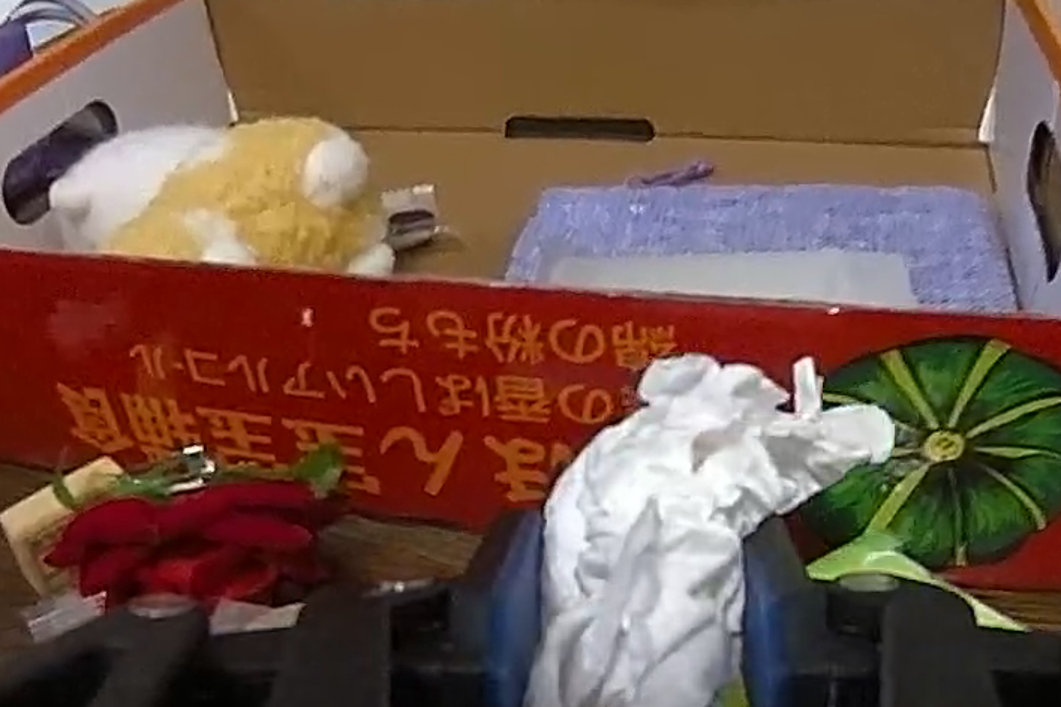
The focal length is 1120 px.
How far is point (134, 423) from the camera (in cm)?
24.1
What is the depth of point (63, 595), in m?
0.214
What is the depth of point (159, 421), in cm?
23.9
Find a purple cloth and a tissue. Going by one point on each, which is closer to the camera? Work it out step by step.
Purple cloth: pixel (950, 247), depth ≈ 32.3 cm
Tissue: pixel (651, 511), depth ≈ 12.3 cm
Comparison: 12.3 < 32.3
Answer: tissue
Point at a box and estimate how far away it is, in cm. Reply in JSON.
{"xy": [493, 86], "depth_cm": 42.8}
